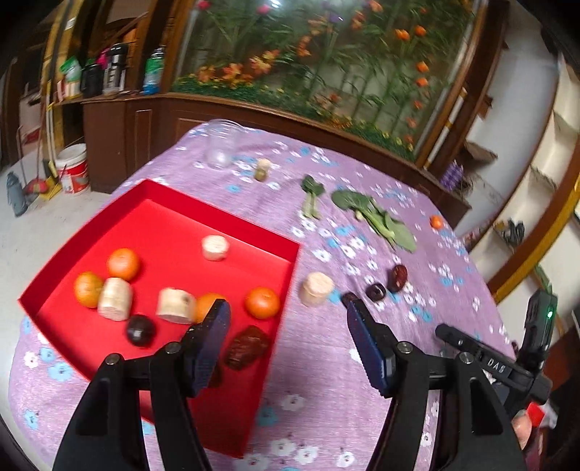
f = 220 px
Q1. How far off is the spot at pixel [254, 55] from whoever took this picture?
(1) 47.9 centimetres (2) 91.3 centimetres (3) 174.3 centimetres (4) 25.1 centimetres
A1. (2) 91.3 centimetres

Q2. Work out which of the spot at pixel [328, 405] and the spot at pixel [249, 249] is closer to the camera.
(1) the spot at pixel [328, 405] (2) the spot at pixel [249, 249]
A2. (1) the spot at pixel [328, 405]

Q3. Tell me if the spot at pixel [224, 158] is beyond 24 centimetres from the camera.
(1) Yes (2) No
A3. (1) Yes

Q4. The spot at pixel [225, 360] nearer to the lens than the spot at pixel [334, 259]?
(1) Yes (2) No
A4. (1) Yes

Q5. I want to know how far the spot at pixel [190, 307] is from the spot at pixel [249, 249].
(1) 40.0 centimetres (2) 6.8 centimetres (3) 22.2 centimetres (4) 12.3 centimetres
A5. (4) 12.3 centimetres

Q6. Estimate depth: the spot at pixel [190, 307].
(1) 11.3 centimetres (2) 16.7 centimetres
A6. (2) 16.7 centimetres

